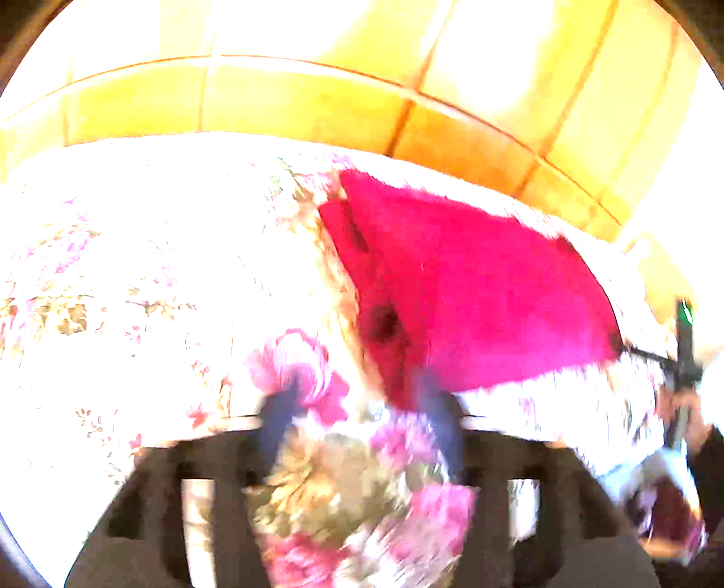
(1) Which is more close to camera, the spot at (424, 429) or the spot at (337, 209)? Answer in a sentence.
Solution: Comparing the spot at (424, 429) and the spot at (337, 209), the smaller distance from the camera belongs to the spot at (424, 429).
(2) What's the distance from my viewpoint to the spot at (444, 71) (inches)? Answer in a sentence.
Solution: As far as I can tell, the spot at (444, 71) is 15.3 inches from the camera.
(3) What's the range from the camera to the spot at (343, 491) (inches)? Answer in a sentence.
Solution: Measured from the camera, the spot at (343, 491) is 4.8 inches away.
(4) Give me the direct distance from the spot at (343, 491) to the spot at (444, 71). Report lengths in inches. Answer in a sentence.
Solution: The spot at (343, 491) and the spot at (444, 71) are 25.2 inches apart.
